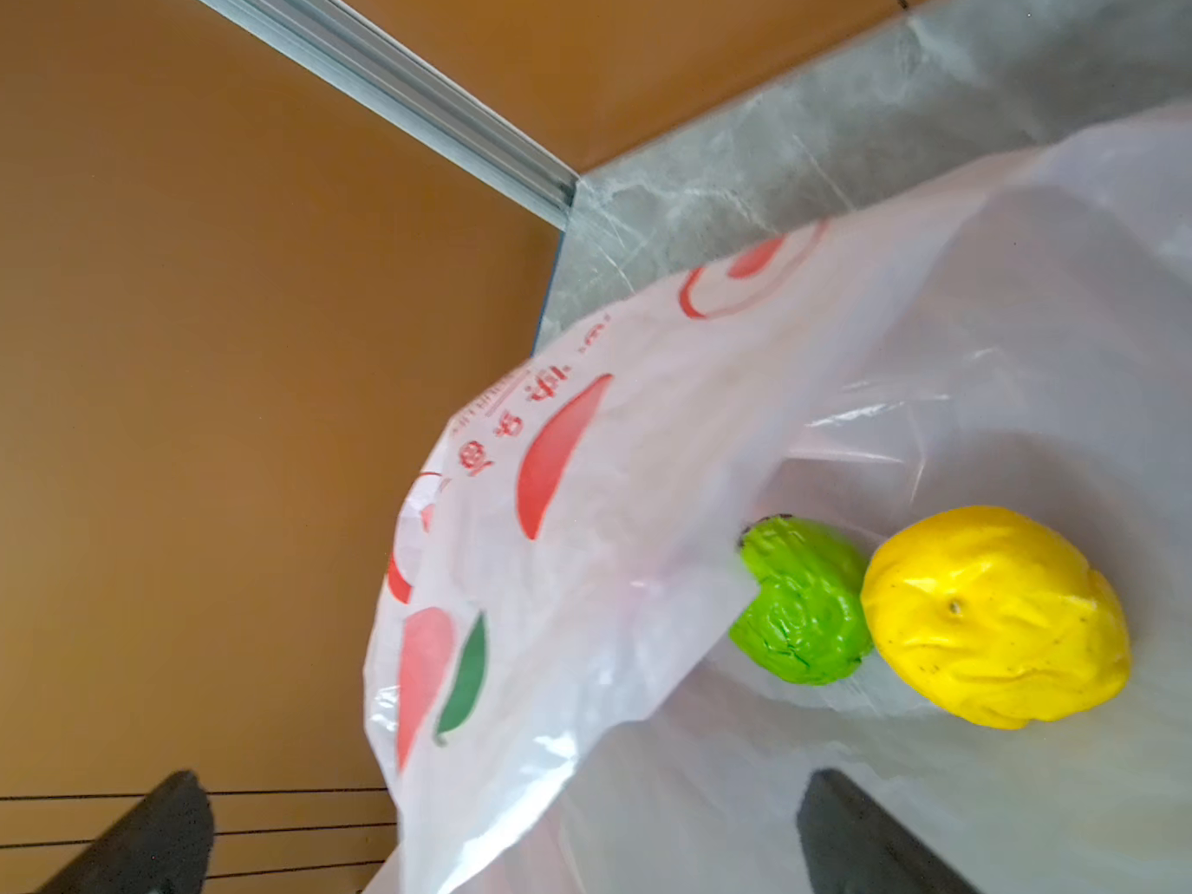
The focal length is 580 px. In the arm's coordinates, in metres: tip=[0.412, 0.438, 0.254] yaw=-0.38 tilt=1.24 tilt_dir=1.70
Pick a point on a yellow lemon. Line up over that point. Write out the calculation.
Yellow lemon: at (997, 625)
Where the gripper would land: (1027, 803)
Gap right in the picture ≈ 0.027 m, after correcting for the viewing angle (in raw pixels, the point is left of the landing spot)
Gap up in the picture ≈ 0.046 m
Picture right, in the arm's axes = (cos(yaw), sin(yaw)) = (cos(-0.38), sin(-0.38)) = (0.929, -0.371)
Picture up, in the arm's axes = (-sin(yaw), cos(yaw)) = (0.371, 0.929)
Move = gap right × picture right + gap up × picture up = 0.027 × (0.929, -0.371) + 0.046 × (0.371, 0.929) = (0.042, 0.033) m
Target = tip + move = (0.412, 0.438) + (0.042, 0.033) = (0.454, 0.471) m
Distance to move = √(0.042² + 0.033²) = 0.053 m
Lined up already (within 0.02 m)? 0.053 ≥ 0.02, so no
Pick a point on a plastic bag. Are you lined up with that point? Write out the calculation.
Plastic bag: at (1061, 340)
Where the gripper would land: (1027, 803)
Gap right in the picture ≈ 0.070 m
Gap up in the picture ≈ 0.156 m
Picture right, in the arm's axes = (cos(yaw), sin(yaw)) = (cos(-0.38), sin(-0.38)) = (0.929, -0.371)
Picture up, in the arm's axes = (-sin(yaw), cos(yaw)) = (0.371, 0.929)
Move = gap right × picture right + gap up × picture up = 0.070 × (0.929, -0.371) + 0.156 × (0.371, 0.929) = (0.123, 0.119) m
Target = tip + move = (0.412, 0.438) + (0.123, 0.119) = (0.535, 0.557) m
Distance to move = √(0.123² + 0.119²) = 0.171 m
Lined up (within 0.02 m)? 0.171 ≥ 0.02, so no
